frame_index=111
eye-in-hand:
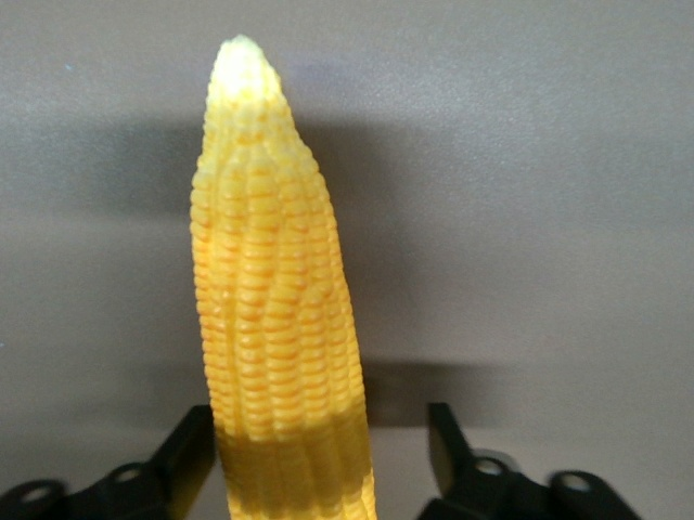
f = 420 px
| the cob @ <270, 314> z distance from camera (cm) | 10.7 |
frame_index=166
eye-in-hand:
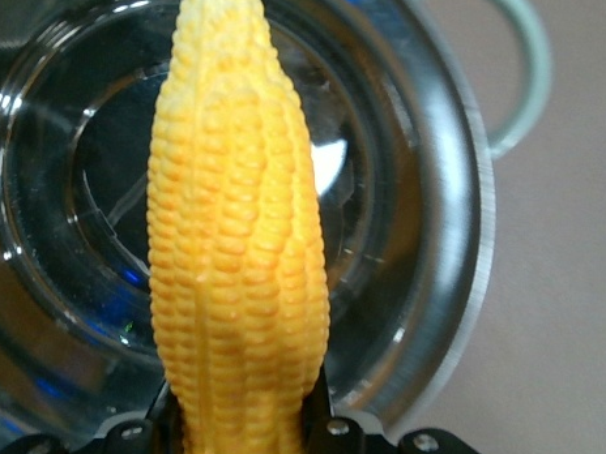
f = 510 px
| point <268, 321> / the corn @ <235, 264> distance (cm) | 1.6 |
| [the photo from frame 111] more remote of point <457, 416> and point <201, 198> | point <457, 416> |
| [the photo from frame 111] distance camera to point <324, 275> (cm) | 11.3 |
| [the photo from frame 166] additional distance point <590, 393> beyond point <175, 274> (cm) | 24.5 |
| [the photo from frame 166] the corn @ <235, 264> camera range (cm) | 11.8 |
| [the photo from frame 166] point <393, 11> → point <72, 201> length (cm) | 20.4 |
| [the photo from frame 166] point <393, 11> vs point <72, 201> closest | point <393, 11> |
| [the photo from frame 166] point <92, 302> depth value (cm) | 28.1 |
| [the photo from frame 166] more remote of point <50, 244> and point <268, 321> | point <50, 244> |
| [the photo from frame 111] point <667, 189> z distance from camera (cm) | 13.7 |
